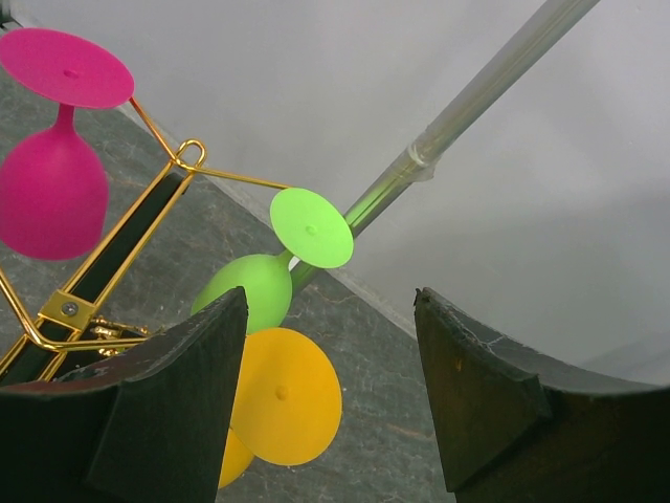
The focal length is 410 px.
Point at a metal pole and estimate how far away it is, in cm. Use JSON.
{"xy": [557, 16], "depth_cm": 21.1}
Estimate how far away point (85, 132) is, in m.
0.59
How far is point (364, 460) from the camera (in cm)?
53.1
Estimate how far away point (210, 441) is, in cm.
10.5
